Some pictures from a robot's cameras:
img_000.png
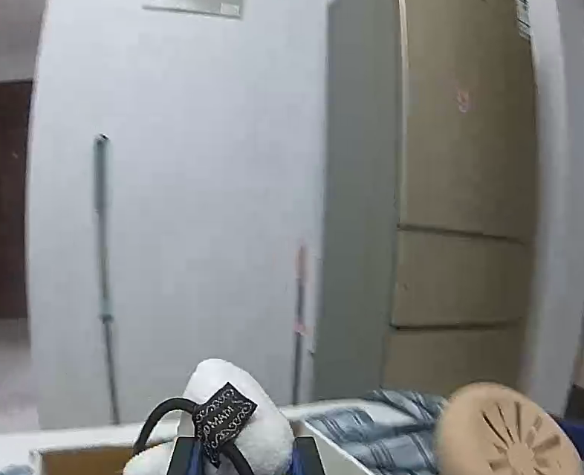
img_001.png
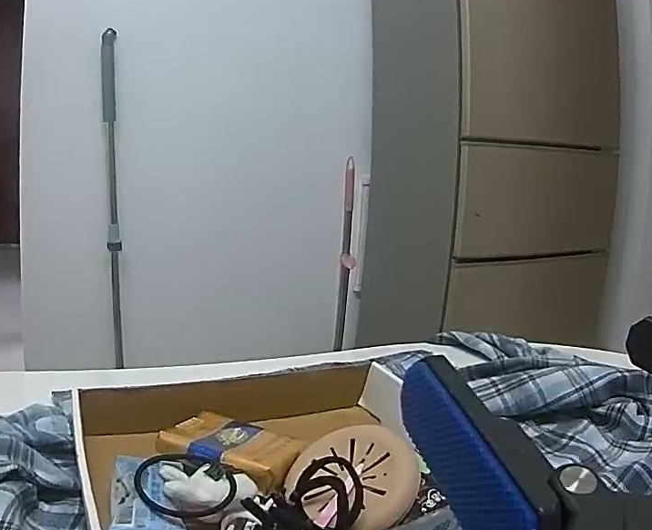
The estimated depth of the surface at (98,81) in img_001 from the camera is 1.27m.
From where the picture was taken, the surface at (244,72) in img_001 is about 1.41m away.
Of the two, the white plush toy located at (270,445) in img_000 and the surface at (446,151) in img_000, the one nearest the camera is the white plush toy located at (270,445) in img_000.
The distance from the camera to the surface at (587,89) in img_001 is 1.22m.
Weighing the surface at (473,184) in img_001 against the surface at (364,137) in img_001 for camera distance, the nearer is the surface at (473,184) in img_001.
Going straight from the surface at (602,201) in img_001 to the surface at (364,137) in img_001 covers 0.70m.
